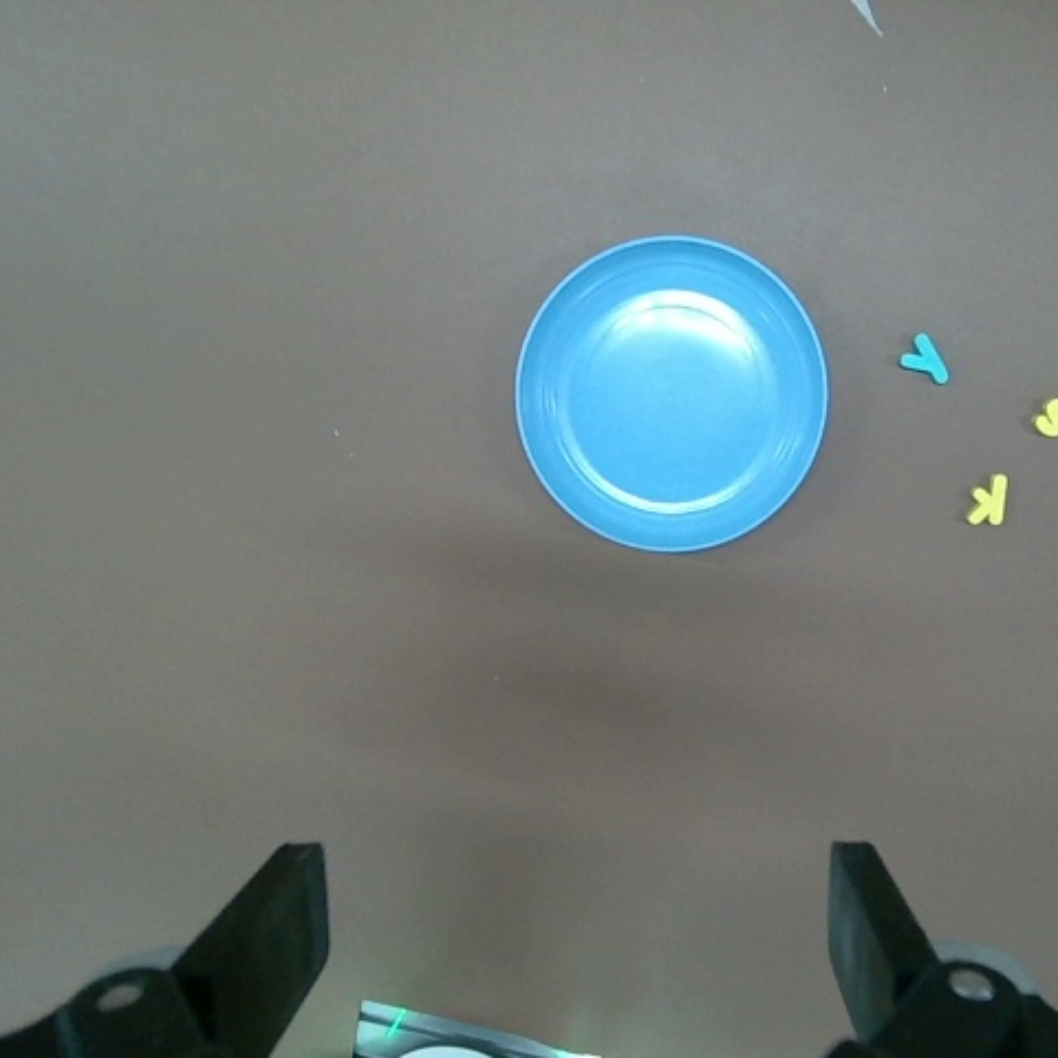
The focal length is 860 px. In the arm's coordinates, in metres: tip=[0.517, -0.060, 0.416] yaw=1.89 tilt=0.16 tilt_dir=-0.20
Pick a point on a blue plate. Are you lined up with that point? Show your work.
Blue plate: pixel (668, 380)
Going straight down, the gripper lands at: (667, 493)
Gap right in the image ≈ 0.001 m
Gap up in the image ≈ 0.074 m
Image right, in the arm's axes = (cos(yaw), sin(yaw)) = (cos(1.89), sin(1.89)) = (-0.314, 0.949)
Image up, in the arm's axes = (-sin(yaw), cos(yaw)) = (-0.949, -0.314)
Move = gap right × image right + gap up × image up = 0.001 × (-0.314, 0.949) + 0.074 × (-0.949, -0.314) = (-0.071, -0.022) m
Goal = tip + move = (0.517, -0.060) + (-0.071, -0.022) = (0.446, -0.082) m
Length of the move = √((-0.071)² + (-0.022)²) = 0.074 m
Lined up (within 0.02 m)? 0.074 ≥ 0.02, so no
